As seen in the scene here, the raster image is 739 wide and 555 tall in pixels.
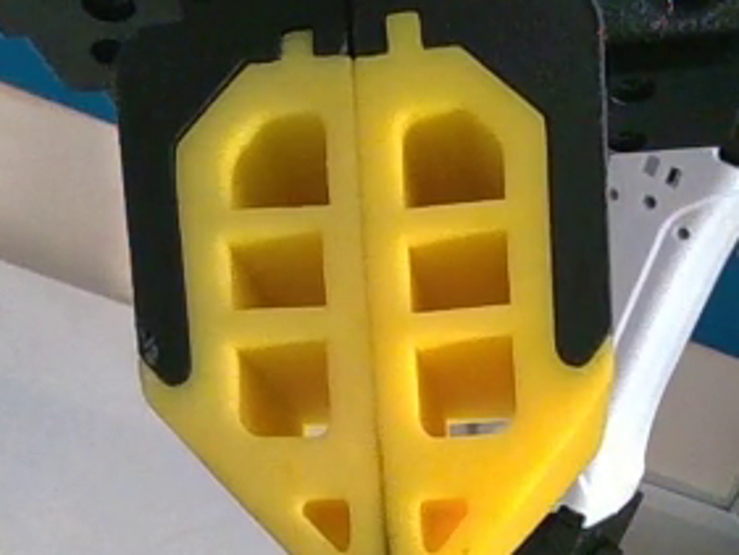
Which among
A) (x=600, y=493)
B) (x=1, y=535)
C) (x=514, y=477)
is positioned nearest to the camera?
(x=514, y=477)

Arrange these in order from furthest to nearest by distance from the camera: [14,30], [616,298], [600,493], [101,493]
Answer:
1. [101,493]
2. [600,493]
3. [616,298]
4. [14,30]

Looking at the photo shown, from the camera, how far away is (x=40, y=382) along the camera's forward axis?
2.258ft

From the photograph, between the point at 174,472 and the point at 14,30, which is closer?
the point at 14,30

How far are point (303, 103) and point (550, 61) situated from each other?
2.6cm

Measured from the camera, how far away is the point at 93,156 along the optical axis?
815 mm

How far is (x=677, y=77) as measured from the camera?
0.15 metres

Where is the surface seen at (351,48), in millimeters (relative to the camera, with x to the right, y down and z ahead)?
(-2, -24, 112)

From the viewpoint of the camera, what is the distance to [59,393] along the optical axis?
68.3 centimetres

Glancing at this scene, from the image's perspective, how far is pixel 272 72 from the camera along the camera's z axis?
0.11 m

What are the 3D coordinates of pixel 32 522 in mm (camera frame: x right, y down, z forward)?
(-184, 134, 565)

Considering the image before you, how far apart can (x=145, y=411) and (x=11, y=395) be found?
8.6cm

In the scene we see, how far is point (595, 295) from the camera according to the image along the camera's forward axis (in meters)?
0.10

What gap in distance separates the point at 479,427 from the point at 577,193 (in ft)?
0.10

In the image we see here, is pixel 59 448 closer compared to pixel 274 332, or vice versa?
pixel 274 332

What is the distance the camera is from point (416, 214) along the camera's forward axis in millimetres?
108

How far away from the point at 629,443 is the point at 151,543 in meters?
0.28

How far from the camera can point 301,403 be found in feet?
0.38

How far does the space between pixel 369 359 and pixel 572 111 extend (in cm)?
3.3

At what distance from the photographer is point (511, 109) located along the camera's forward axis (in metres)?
0.11

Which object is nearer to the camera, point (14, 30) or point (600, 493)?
point (14, 30)

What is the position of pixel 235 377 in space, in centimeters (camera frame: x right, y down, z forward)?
(-1.4, 1.1, 11.0)
